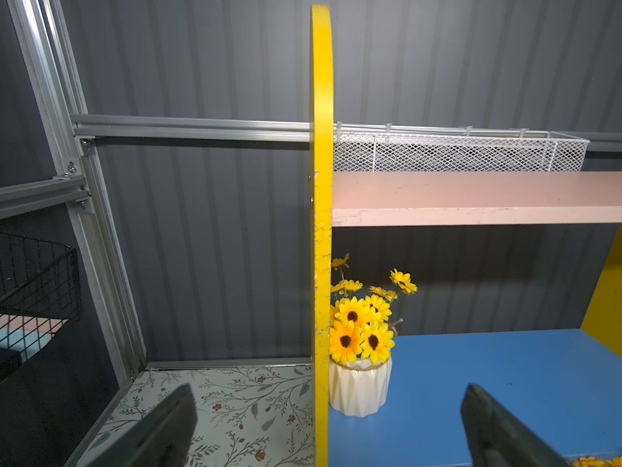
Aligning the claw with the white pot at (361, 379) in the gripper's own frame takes 0.040 m to the right and 0.190 m down.
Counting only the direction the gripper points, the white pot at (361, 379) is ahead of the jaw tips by 0.156 m.
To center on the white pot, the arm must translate right.
